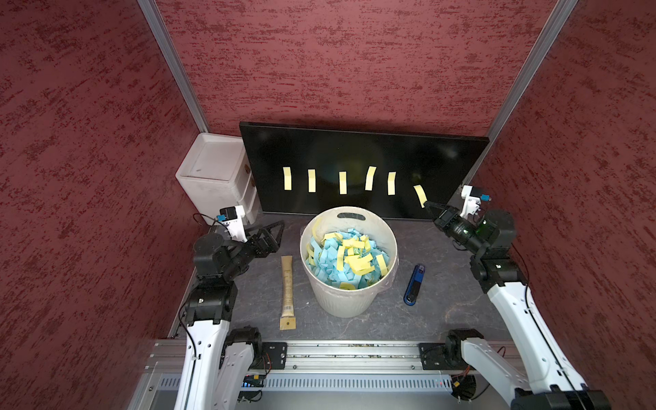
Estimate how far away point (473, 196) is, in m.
0.638
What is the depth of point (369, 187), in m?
0.716
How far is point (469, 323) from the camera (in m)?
0.819
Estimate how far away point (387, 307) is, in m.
0.850
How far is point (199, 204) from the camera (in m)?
0.960
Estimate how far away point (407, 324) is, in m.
0.818
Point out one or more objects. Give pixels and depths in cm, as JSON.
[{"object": "beige plastic waste bin", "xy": [339, 302], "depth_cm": 68.7}]
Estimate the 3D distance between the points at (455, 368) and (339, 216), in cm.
56.1
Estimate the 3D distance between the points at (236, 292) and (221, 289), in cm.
4.3
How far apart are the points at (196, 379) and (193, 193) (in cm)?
65.9
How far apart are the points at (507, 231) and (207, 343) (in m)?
0.618
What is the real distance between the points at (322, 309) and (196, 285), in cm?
45.2
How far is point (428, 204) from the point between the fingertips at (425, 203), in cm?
1.0
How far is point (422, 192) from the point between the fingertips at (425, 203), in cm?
3.4
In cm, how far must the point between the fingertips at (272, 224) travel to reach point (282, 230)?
5.8
